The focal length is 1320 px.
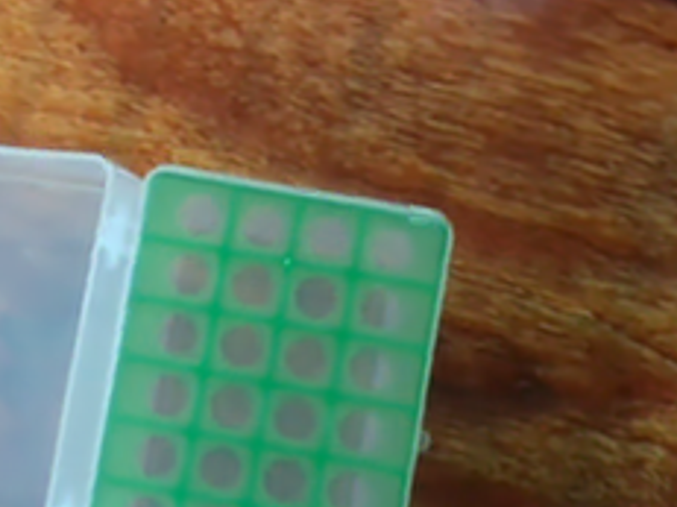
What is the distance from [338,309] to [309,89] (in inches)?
6.32

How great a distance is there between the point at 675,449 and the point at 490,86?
0.15 meters

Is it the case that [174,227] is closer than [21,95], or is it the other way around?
[174,227]

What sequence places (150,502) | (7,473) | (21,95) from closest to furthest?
(150,502) → (7,473) → (21,95)

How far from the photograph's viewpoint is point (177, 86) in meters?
0.50

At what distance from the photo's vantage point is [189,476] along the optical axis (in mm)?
353

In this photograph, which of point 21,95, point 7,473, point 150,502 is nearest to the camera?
point 150,502

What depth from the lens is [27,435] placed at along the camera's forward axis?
43.0 centimetres

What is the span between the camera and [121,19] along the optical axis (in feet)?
1.63

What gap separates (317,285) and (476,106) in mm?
170

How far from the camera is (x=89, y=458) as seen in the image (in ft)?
1.18

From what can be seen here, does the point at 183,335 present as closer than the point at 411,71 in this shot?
Yes

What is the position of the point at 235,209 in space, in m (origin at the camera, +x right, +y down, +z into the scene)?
(-0.028, -0.012, 0.360)

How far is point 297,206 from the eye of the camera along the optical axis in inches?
14.25

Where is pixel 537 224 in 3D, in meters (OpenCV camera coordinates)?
(0.074, -0.011, 0.506)

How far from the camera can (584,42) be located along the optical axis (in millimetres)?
513

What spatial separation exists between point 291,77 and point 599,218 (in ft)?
0.42

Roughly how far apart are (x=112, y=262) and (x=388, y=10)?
0.19 metres

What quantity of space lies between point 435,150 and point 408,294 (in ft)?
0.49

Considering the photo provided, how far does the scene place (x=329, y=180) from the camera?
0.50 meters

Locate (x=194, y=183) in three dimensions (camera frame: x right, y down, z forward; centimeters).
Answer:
(-3.9, -1.9, 36.0)

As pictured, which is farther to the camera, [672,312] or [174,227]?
[672,312]

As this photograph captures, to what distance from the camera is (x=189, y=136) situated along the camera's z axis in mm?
495
